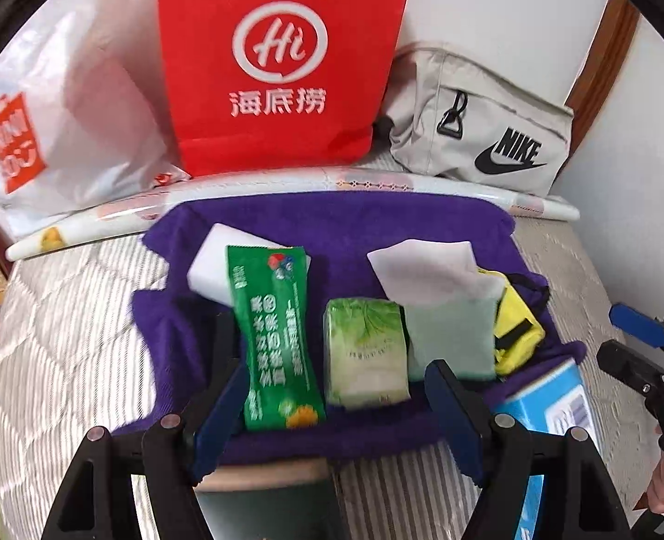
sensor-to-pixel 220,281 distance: 7.1 in.
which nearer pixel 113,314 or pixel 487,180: Pixel 113,314.
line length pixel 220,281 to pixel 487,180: 13.4 in.
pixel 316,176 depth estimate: 10.5 in.
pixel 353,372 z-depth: 6.9 in.
